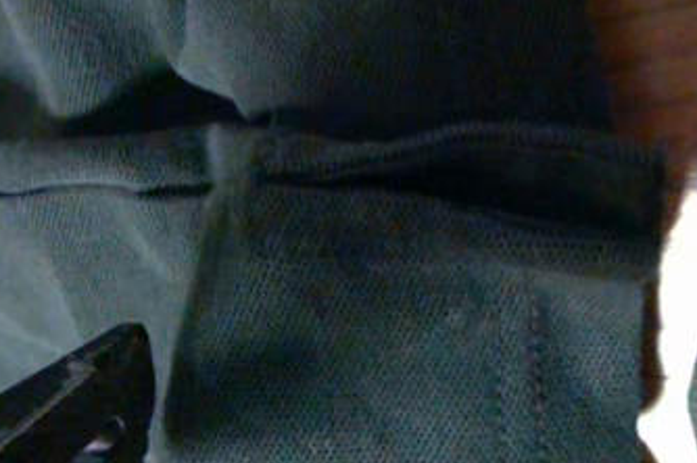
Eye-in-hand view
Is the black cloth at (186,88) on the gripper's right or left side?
Left, no doubt.
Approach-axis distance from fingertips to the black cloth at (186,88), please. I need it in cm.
4cm along the approach axis.
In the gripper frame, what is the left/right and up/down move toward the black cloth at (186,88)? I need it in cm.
You'd move 4cm to the left and 3cm up.
